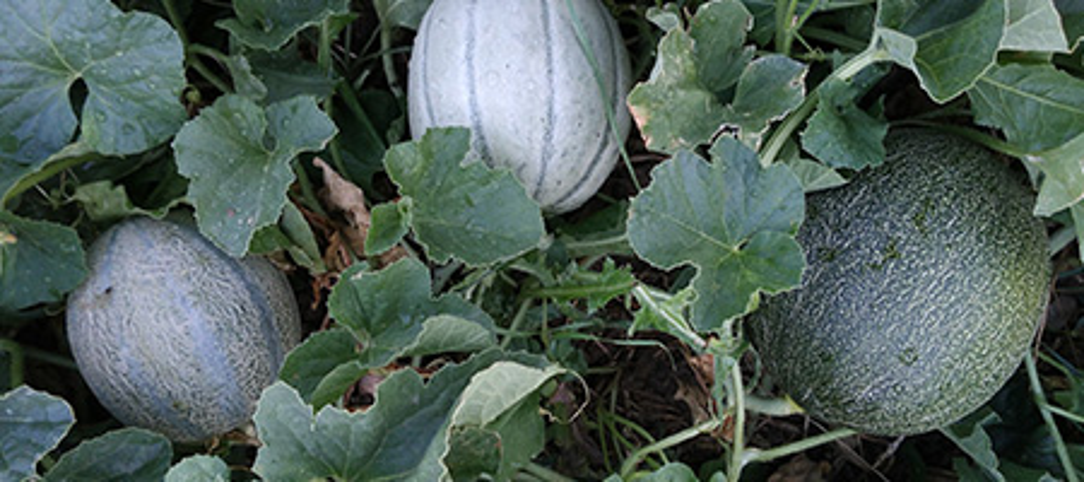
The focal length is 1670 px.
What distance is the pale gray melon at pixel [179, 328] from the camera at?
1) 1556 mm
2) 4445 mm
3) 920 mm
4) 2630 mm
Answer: 3
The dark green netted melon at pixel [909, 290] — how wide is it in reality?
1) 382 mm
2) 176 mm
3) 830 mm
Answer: 2
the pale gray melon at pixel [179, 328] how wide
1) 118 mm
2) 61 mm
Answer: 1
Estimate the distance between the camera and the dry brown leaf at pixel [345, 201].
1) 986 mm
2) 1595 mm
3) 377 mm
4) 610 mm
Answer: 1
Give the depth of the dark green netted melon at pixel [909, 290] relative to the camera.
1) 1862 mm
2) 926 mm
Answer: 2
